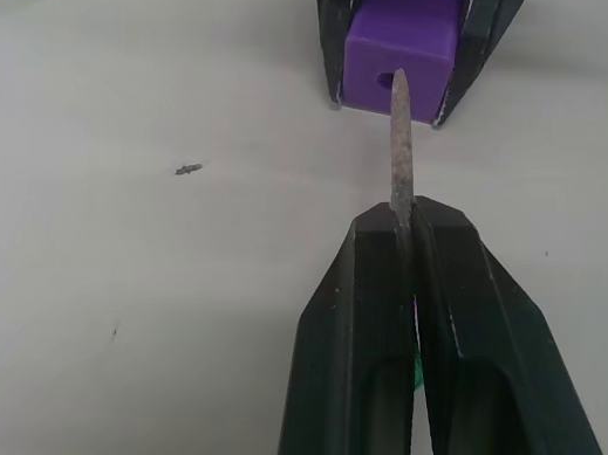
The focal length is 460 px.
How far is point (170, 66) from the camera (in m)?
0.147
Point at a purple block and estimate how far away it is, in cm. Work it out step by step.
Pixel: (404, 25)
Endpoints: (348, 34), (453, 57)
Size in pixels = √((453 - 348)² + (57 - 34)²) = 107 px
Actual size ≈ 2.8 cm
Depth = focal length · actual size / size in pixels = 460 · 2.8 / 107 = 12.0 cm
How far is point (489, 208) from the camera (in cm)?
12.7
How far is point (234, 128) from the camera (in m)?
0.136
